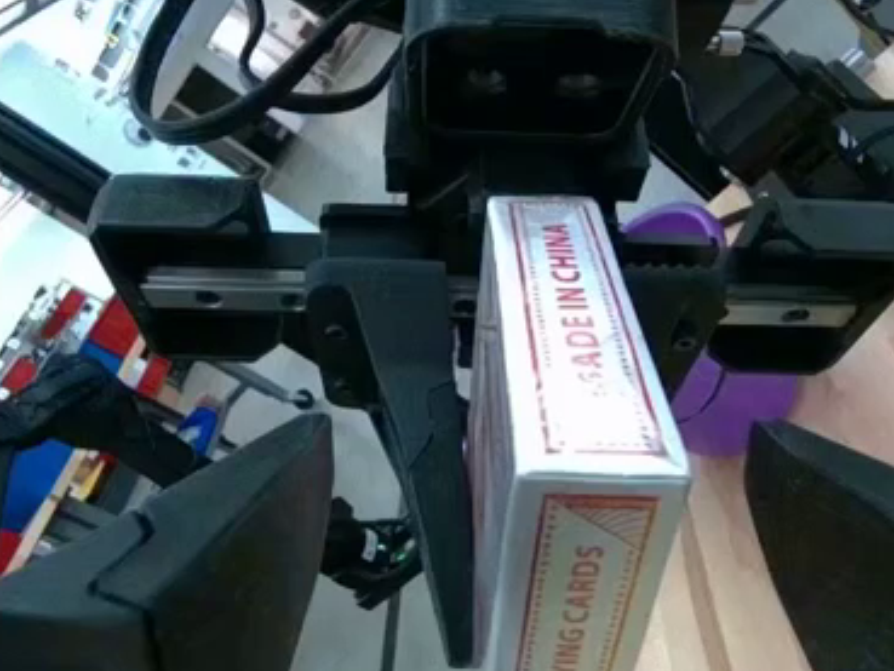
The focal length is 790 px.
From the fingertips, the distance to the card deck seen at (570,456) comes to 1.1 inches.
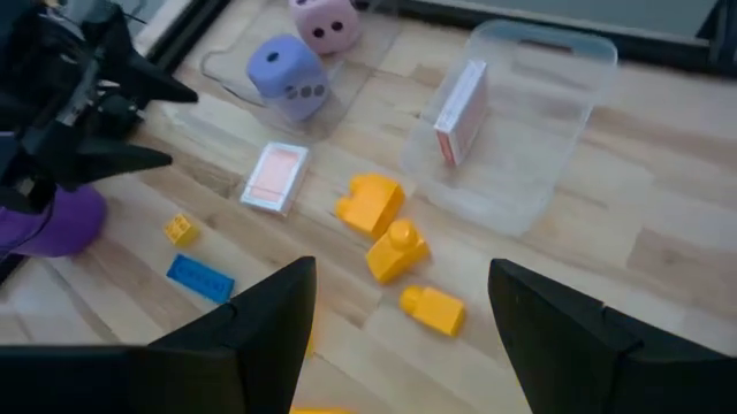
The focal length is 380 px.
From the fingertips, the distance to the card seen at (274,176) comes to 15.7 inches.
